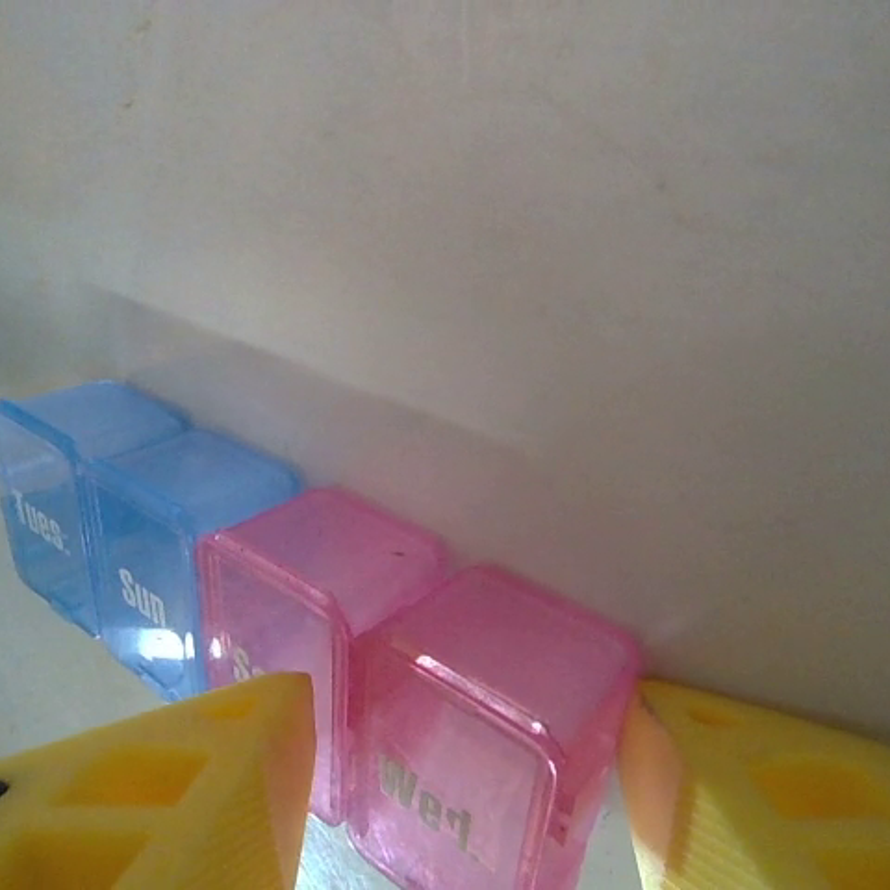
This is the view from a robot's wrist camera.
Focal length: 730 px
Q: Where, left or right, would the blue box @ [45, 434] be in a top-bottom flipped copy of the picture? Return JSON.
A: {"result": "left"}
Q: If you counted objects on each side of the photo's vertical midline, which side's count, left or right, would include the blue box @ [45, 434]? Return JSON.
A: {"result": "left"}
